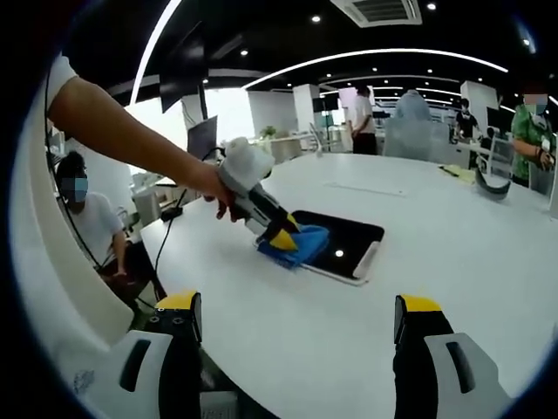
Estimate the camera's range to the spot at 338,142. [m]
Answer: Maybe 4.032 m.
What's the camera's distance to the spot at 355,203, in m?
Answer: About 0.476 m.
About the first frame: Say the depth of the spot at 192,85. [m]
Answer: Close to 0.634 m.
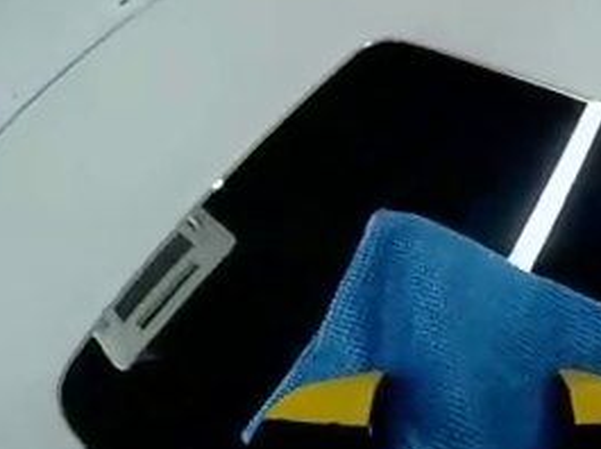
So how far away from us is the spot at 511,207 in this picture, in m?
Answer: 0.160 m.
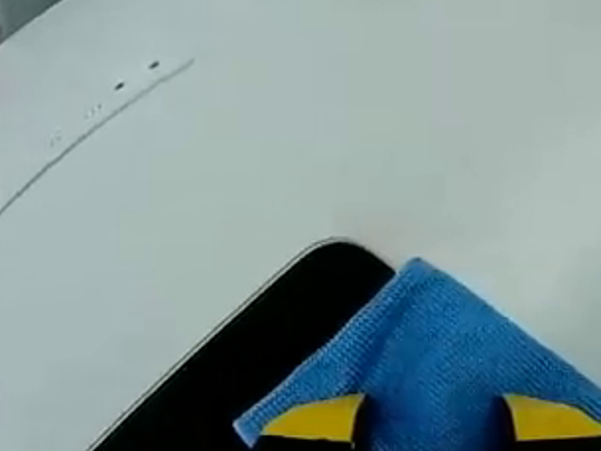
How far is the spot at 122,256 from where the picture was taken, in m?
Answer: Estimated at 0.204 m.
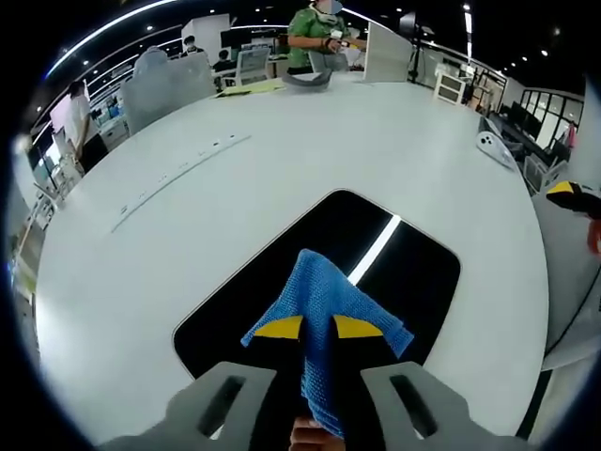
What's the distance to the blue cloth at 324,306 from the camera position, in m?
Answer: About 0.118 m from the camera.
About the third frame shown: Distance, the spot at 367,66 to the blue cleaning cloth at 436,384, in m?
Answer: My estimate is 0.208 m.
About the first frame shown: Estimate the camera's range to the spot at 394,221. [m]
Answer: Depth: 0.366 m.
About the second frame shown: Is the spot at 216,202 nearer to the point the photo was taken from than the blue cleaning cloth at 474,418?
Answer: no
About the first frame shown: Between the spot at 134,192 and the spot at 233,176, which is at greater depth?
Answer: The more distant is the spot at 134,192.
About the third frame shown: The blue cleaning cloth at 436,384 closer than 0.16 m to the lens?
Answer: yes
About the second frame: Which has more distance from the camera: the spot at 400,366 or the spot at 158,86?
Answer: The spot at 158,86.
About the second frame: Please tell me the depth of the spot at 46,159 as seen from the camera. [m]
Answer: It's about 0.260 m away.
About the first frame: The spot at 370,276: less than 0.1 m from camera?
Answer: no
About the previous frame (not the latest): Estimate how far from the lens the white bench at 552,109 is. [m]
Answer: Roughly 0.201 m.
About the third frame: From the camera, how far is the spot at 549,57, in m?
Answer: Looks like 0.231 m.
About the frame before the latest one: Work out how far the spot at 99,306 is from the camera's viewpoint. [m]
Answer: About 0.189 m from the camera.
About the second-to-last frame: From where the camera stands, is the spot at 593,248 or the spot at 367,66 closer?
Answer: That would be the spot at 593,248.
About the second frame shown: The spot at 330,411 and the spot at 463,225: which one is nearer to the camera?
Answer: The spot at 330,411 is the nearer one.
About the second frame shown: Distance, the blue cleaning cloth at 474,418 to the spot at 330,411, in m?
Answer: Around 0.040 m.
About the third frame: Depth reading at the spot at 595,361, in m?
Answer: The depth is 0.120 m.
